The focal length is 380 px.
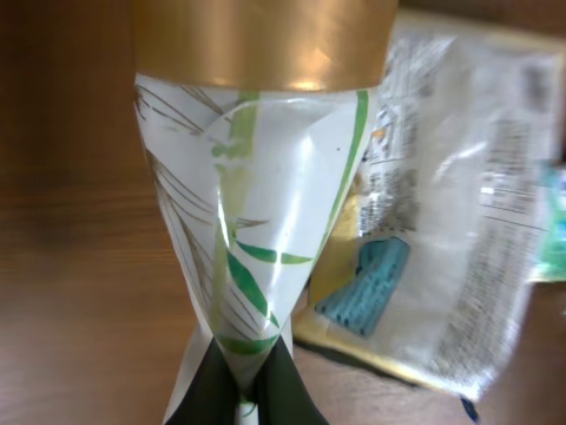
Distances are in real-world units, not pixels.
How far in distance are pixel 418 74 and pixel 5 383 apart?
1.036 feet

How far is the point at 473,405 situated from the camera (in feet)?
1.05

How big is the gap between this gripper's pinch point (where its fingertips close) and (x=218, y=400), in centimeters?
2.7

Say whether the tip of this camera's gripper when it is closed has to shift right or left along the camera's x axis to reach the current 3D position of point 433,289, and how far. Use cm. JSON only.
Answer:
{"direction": "right", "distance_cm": 9.5}

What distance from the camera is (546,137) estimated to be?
22.2cm

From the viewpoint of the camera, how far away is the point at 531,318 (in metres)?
0.31

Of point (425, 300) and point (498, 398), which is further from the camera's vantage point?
point (498, 398)

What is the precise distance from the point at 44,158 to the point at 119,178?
1.73 inches

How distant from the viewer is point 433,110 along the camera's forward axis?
213 millimetres

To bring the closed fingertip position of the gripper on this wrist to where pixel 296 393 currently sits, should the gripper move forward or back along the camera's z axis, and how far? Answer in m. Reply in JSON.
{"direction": "back", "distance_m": 0.029}

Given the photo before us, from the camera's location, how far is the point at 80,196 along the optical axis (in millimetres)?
221

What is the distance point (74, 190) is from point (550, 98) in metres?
0.28

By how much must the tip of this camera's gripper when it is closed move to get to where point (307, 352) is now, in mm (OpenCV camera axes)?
(26, 66, 182)

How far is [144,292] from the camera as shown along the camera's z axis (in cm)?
24.2

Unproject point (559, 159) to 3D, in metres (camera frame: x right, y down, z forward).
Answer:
(0.193, -0.037, 0.284)

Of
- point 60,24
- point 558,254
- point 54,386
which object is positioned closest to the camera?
point 60,24

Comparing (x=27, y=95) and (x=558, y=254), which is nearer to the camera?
(x=27, y=95)

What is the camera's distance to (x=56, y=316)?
233mm

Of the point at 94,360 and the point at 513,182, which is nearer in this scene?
the point at 513,182

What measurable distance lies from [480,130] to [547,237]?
0.317ft

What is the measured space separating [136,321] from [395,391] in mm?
203

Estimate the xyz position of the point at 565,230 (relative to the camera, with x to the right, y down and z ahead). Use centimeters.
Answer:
(18.2, 1.2, 26.1)

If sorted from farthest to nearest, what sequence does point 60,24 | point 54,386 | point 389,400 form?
1. point 389,400
2. point 54,386
3. point 60,24

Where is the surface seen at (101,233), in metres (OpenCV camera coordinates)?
(-0.112, 0.013, 0.228)

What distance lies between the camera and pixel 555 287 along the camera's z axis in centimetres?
31.0

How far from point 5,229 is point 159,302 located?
0.10 m

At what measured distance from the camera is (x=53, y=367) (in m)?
0.24
